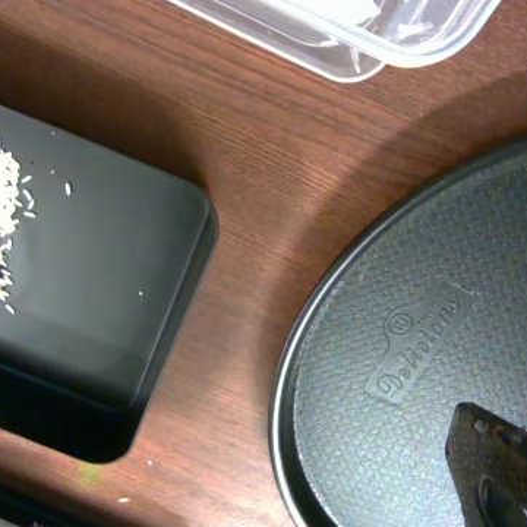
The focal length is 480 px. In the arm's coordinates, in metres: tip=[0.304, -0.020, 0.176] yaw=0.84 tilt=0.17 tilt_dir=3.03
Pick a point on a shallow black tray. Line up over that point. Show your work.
Shallow black tray: pixel (53, 366)
Where the gripper would land: (253, 222)
Error right in the picture: about -0.130 m
Error up in the picture: about -0.103 m
Picture right, in the arm's axes = (cos(yaw), sin(yaw)) = (cos(0.84), sin(0.84)) = (0.667, 0.745)
Picture up, in the arm's axes = (-sin(yaw), cos(yaw)) = (-0.745, 0.667)
Move = error right * picture right + error up * picture up = -0.130 * (0.667, 0.745) + (-0.103) * (-0.745, 0.667) = (-0.010, -0.166) m
New position = tip + move = (0.304, -0.020) + (-0.010, -0.166) = (0.294, -0.186) m
Length of the move = sqrt((-0.010)^2 + (-0.166)^2) = 0.166 m
Lined up before moving (within 0.02 m)? 0.166 >= 0.02, so no
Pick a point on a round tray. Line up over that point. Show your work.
Round tray: pixel (499, 302)
Where the gripper would land: (253, 222)
Error right in the picture: about 0.142 m
Error up in the picture: about -0.040 m
Picture right, in the arm's axes = (cos(yaw), sin(yaw)) = (cos(0.84), sin(0.84)) = (0.667, 0.745)
Picture up, in the arm's axes = (-sin(yaw), cos(yaw)) = (-0.745, 0.667)
Move = error right * picture right + error up * picture up = 0.142 * (0.667, 0.745) + (-0.040) * (-0.745, 0.667) = (0.125, 0.079) m
New position = tip + move = (0.304, -0.020) + (0.125, 0.079) = (0.429, 0.059) m
Length of the move = sqrt(0.125^2 + 0.079^2) = 0.148 m
Lined up before moving (within 0.02 m)? 0.148 >= 0.02, so no
